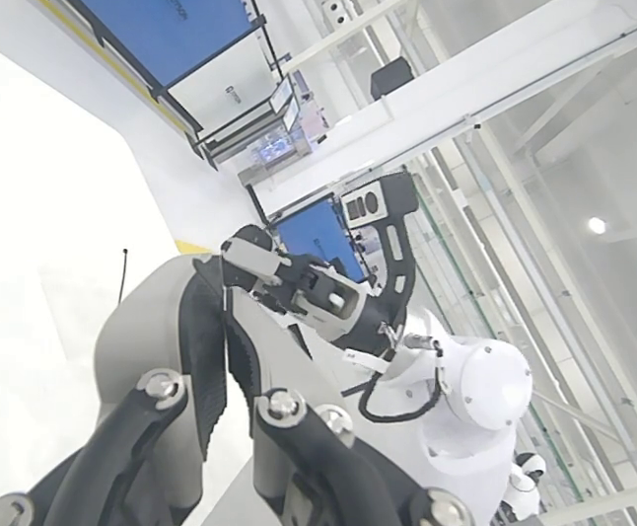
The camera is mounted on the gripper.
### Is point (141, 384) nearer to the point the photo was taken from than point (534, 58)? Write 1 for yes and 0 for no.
1

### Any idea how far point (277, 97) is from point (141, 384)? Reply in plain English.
Best guess: 301.1 centimetres.

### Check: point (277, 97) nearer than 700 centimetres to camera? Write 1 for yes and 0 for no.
1

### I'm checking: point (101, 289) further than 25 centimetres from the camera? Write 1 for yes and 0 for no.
1

